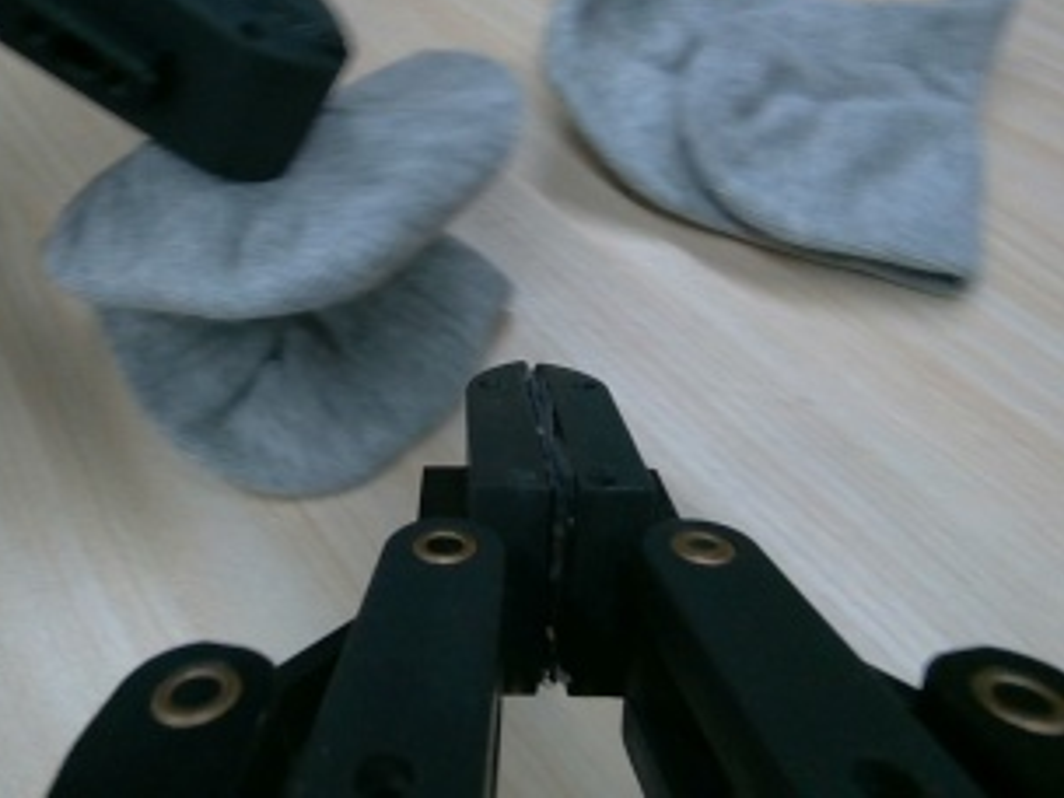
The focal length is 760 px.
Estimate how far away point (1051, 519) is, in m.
0.128
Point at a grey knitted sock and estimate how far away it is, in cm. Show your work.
Location: (771, 103)
Endpoints: (550, 73), (979, 135)
Size in the image = √((979 − 550)² + (135 − 73)²) = 433 px
True size ≈ 8.9 cm
Distance = focal length × true size ÷ size in the image = 760 × 8.9 ÷ 433 = 15.6 cm
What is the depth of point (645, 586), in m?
0.065
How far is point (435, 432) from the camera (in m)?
0.144
